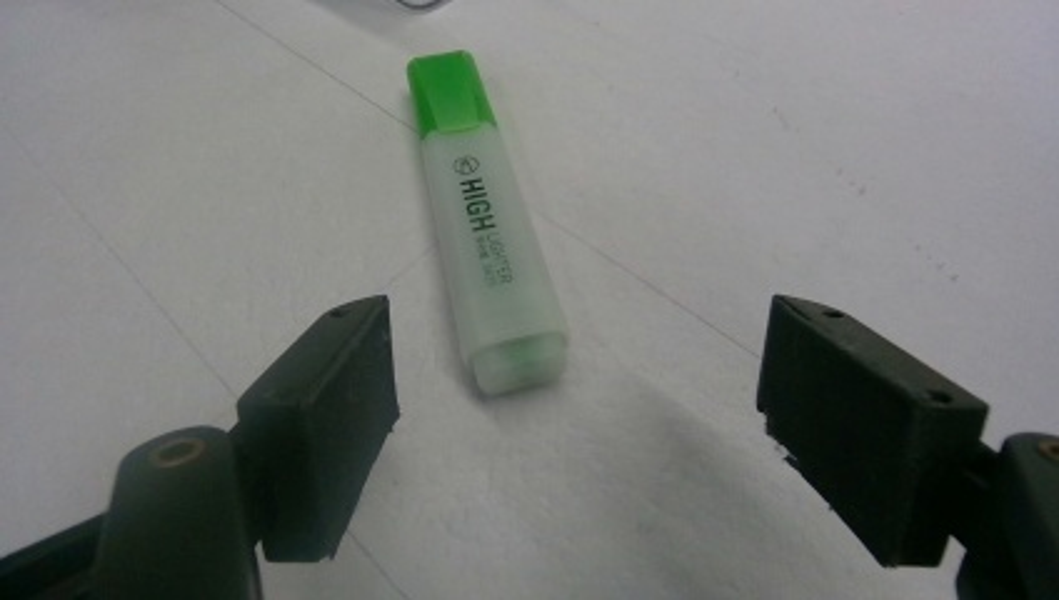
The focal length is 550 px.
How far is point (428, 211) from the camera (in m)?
0.16
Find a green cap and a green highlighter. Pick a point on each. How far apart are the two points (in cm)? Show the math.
Green cap: at (450, 98), depth ≈ 16.9 cm
Green highlighter: at (508, 318), depth ≈ 12.6 cm
Offset in the image plane ≈ 7.0 cm
Depth offset = 16.9 - 12.6 = 4.3 cm
Distance = √(offset in the image plane² + depth offset²) = √(7.0² + 4.3²) = 8.2 cm
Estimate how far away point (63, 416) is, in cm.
13.1
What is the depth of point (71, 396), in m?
0.13
